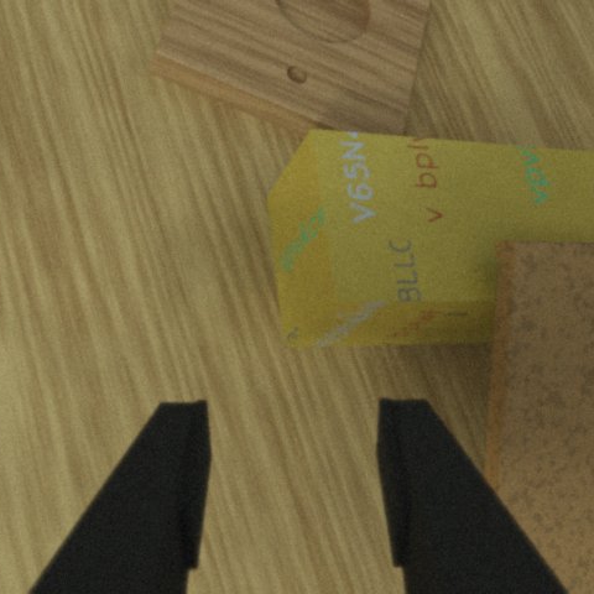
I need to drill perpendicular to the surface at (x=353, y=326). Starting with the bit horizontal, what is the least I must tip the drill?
0 degrees
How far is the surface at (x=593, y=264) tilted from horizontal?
27 degrees
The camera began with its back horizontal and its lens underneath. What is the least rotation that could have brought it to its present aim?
29 degrees
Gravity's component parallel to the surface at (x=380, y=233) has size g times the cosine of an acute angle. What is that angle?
90 degrees
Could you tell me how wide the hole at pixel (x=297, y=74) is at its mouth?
0.7 centimeters
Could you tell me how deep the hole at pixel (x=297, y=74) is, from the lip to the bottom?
0.4 centimeters
